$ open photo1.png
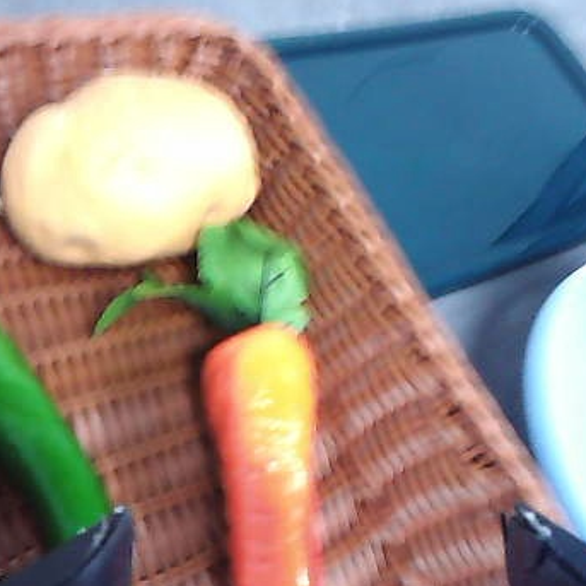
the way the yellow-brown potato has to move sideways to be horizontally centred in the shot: right.
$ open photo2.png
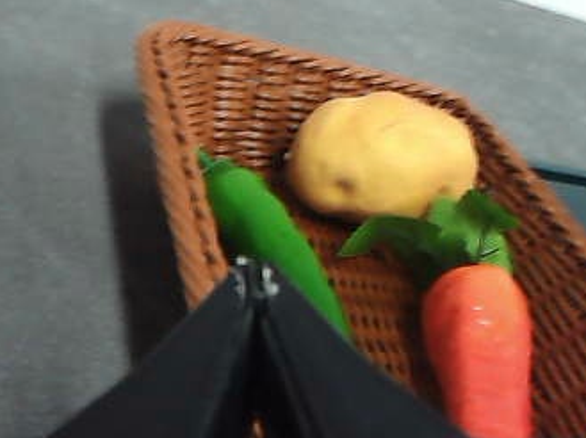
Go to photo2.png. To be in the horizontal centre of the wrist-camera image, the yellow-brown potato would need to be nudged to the left.
